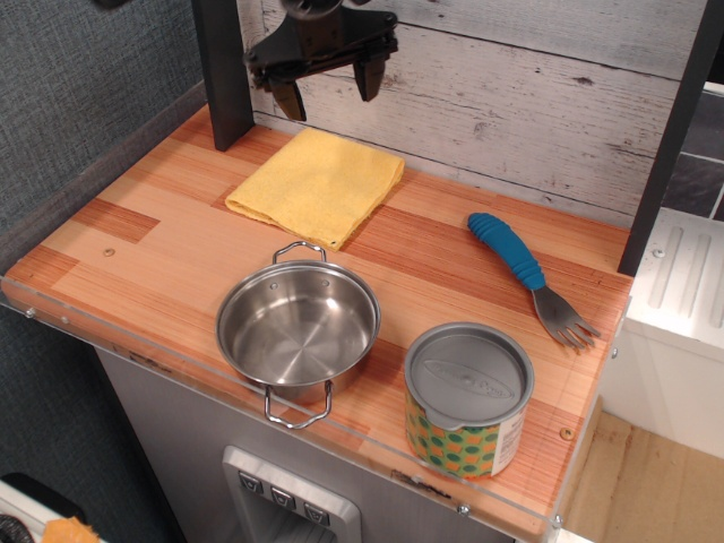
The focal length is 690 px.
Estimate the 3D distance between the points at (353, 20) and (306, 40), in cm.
4.4
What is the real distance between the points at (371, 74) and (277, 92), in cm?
6.6
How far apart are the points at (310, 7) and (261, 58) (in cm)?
5.8
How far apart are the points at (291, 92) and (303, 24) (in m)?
0.062
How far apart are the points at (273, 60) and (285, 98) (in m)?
0.033
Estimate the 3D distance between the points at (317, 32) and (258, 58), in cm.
4.6
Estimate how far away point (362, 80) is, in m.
0.492
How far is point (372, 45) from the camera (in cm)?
45.8
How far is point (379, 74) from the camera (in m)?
0.475
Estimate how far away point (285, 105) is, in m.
0.478
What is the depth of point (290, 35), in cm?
44.8
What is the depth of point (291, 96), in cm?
47.0
